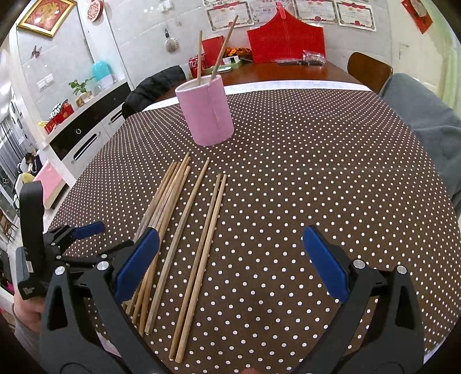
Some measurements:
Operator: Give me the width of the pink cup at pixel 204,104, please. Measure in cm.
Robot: 7.6 centimeters.
